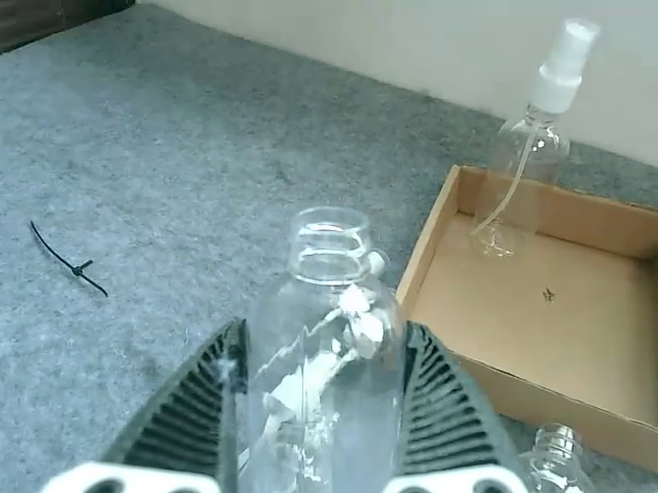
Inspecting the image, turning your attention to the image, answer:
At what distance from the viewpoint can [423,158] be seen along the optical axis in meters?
0.404

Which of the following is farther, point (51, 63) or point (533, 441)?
point (51, 63)

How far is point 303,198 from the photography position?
0.367 meters

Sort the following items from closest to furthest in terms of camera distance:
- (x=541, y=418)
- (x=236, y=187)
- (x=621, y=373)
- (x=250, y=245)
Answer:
(x=541, y=418)
(x=621, y=373)
(x=250, y=245)
(x=236, y=187)

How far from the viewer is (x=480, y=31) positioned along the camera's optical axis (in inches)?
16.41

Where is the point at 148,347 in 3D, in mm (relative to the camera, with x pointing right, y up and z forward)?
(-113, -59, 274)

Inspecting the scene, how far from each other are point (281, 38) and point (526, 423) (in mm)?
488

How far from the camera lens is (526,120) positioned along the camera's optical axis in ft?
0.867

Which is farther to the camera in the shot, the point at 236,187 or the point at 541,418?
the point at 236,187

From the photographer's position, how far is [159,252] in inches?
12.90

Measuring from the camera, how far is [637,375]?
10.19 inches

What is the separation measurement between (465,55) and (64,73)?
431 millimetres

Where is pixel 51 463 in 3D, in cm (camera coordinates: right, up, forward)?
(-14.3, -10.7, 22.8)

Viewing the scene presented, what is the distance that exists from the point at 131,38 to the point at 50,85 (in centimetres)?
12.7

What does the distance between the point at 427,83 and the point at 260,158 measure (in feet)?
0.643

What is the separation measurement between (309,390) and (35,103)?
0.501 metres

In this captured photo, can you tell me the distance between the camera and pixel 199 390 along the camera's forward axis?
96mm

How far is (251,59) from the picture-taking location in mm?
534

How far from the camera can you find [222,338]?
113 millimetres

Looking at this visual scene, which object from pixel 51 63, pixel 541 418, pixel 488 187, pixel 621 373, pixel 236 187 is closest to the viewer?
pixel 541 418

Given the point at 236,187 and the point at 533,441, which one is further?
the point at 236,187

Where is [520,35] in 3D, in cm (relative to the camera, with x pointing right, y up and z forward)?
(15.5, 18.2, 40.0)

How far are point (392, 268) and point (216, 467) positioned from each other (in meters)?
0.241
